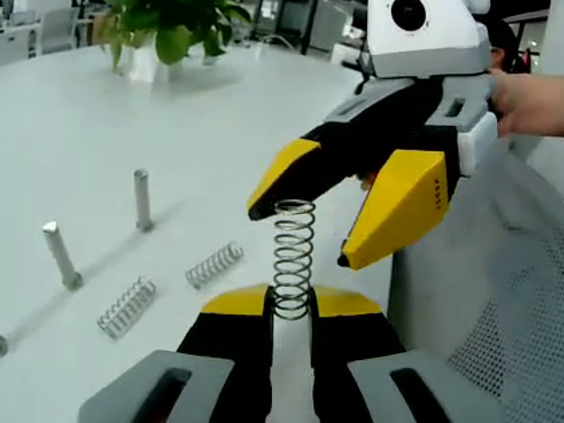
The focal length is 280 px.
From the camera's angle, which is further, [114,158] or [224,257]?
[114,158]

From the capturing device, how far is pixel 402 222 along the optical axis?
0.292ft

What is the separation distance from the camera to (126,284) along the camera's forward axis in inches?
7.42

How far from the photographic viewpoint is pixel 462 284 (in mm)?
202

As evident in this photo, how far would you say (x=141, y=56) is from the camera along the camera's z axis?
20.16 inches

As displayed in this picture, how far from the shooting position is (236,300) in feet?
0.316

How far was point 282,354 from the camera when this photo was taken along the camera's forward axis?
0.178 meters

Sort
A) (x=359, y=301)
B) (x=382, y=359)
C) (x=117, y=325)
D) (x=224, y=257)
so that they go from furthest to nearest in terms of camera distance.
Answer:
(x=224, y=257) → (x=117, y=325) → (x=359, y=301) → (x=382, y=359)

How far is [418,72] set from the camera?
142 millimetres

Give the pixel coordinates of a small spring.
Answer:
[295, 255]

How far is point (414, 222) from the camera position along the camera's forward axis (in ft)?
0.303

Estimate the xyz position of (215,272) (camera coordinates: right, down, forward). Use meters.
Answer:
(-0.052, 0.049, 0.217)

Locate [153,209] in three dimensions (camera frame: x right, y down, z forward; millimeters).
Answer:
(-126, 1, 259)

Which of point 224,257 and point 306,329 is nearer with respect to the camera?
point 306,329

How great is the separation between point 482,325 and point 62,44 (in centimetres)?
355.7

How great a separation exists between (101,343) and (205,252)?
11.9 centimetres

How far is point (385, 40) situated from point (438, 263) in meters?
0.200

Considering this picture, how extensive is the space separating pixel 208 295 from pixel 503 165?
0.294m
